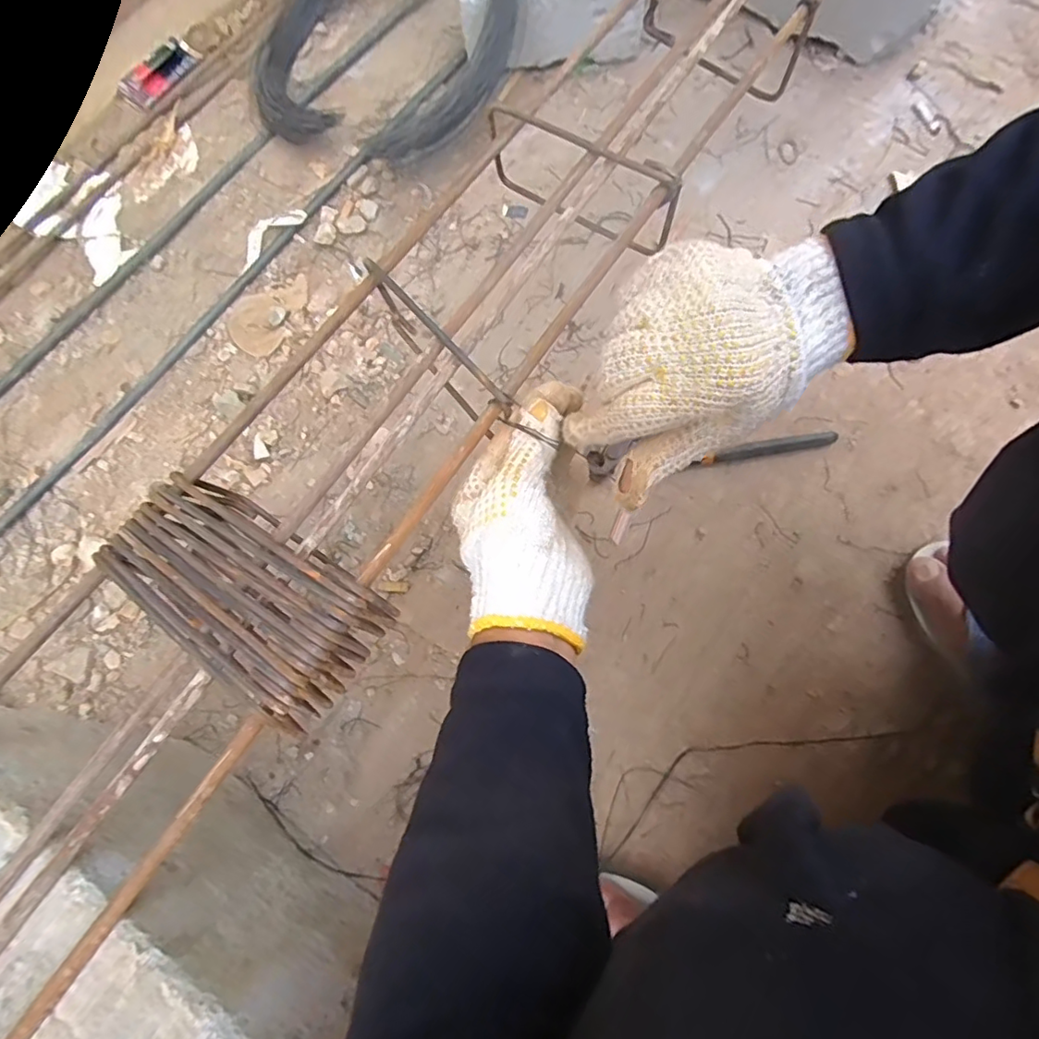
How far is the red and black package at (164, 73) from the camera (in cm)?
70.7
